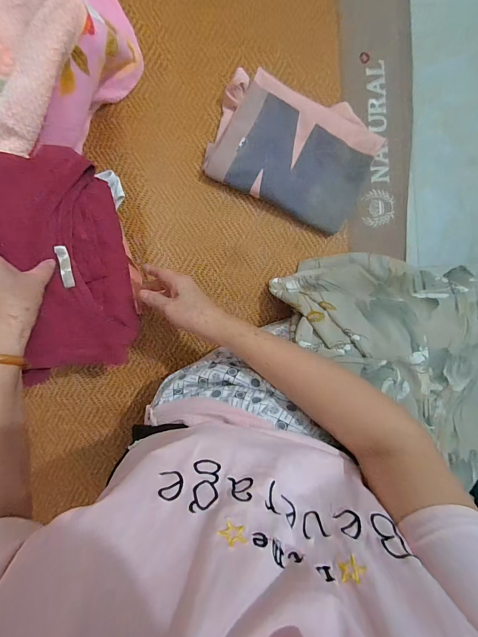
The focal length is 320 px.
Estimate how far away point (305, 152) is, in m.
0.47
